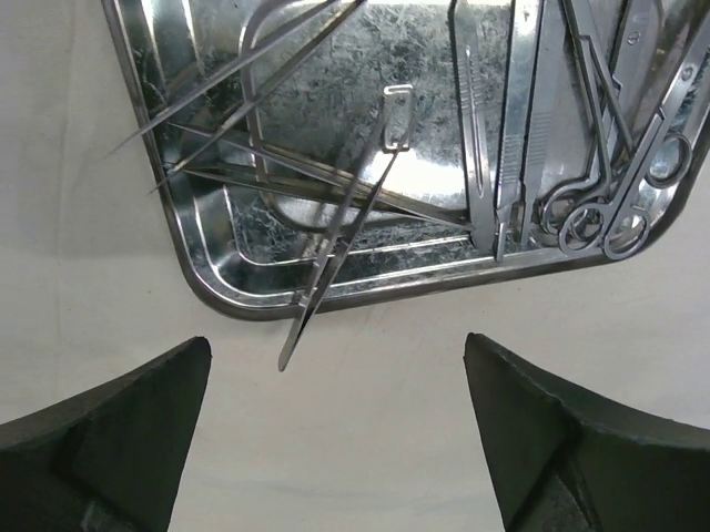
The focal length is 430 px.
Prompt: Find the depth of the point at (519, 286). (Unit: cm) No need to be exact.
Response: 24 centimetres

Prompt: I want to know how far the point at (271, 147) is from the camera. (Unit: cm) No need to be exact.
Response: 17 centimetres

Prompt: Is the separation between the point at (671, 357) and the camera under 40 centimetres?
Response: Yes

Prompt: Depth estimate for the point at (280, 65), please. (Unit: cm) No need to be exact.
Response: 15 centimetres

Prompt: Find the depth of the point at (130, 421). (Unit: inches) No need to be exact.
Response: 4 inches

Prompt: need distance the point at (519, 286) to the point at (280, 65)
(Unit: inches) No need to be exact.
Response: 7 inches

